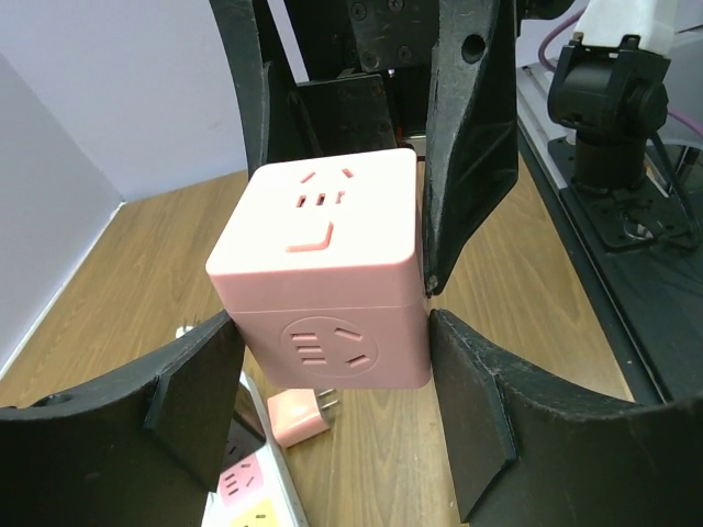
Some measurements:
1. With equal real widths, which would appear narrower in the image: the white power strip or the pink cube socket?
the white power strip
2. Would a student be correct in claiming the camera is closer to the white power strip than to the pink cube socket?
no
